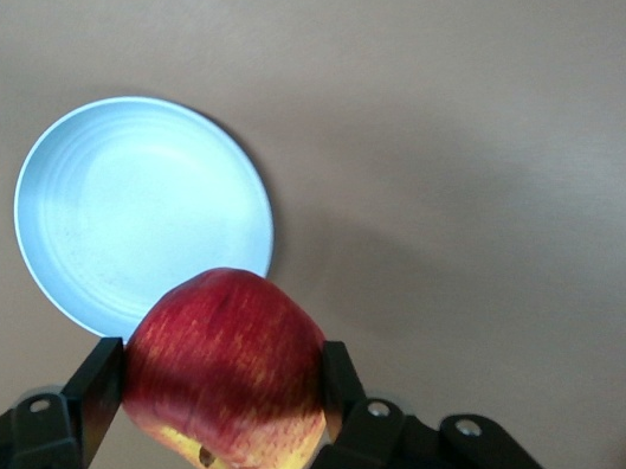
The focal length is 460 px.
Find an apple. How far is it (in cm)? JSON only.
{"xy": [221, 378], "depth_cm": 12.6}
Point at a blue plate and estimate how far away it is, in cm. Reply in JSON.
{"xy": [137, 197], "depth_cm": 36.1}
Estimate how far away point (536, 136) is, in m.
0.322
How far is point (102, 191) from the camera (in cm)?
36.3
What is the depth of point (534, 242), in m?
0.343
